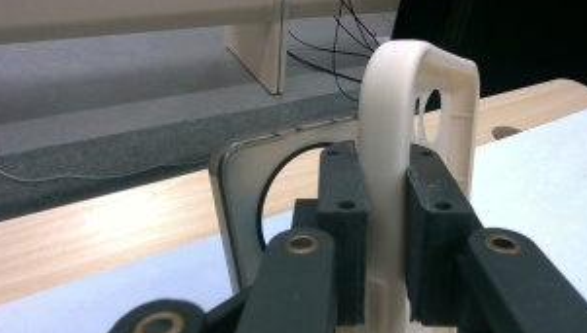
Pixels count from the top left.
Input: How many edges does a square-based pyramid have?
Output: Eight edges
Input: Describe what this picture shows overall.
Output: A dark two-fingered gripper holds a cream-coloured, case-like plastic piece by its edge above a light wood surface. Behind it stands a clear panel with a dark ring on it, and a white sheet covers part of the surface. Grey flooring and some loose black cables are visible in the background.
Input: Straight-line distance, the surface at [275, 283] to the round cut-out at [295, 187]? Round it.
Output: Roughly 31 centimetres
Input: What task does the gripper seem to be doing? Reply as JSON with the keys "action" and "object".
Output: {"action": "gripping and holding", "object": "cream-coloured plastic case-like piece"}
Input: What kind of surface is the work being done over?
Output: It is being done over a light wood-grain tabletop partly covered by a white sheet.
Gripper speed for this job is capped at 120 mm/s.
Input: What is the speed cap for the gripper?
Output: 120 mm/s
